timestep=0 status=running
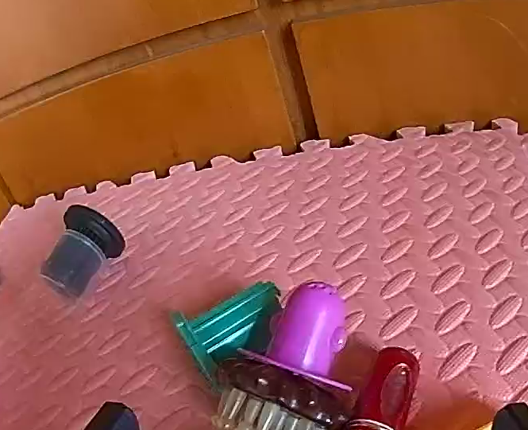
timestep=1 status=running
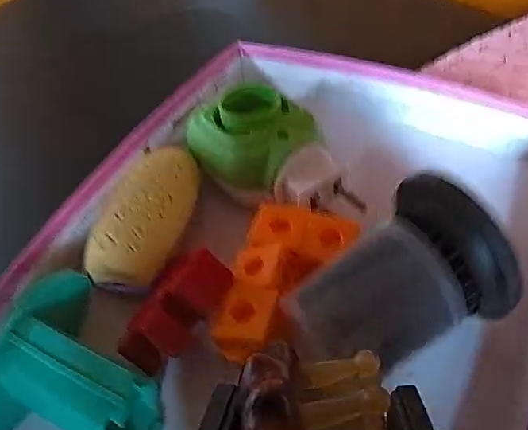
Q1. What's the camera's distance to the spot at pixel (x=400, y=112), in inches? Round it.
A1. The distance from the camera to the spot at pixel (x=400, y=112) comes out to 10 inches.

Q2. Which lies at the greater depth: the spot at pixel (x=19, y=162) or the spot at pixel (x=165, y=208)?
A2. Out of the spot at pixel (x=19, y=162) and the spot at pixel (x=165, y=208), the one further from the camera is the spot at pixel (x=19, y=162).

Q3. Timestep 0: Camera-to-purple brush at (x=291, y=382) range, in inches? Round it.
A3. From where the picture was taken, the purple brush at (x=291, y=382) is about 8 inches away.

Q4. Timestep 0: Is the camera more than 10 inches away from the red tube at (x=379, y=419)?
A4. Nope

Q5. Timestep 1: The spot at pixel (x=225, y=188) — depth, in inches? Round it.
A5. The estimated depth of the spot at pixel (x=225, y=188) from the camera is 8 inches.

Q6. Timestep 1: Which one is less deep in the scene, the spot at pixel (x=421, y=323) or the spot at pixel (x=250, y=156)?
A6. Looking at the spot at pixel (x=421, y=323) and the spot at pixel (x=250, y=156), the camera sits closer to the spot at pixel (x=421, y=323).

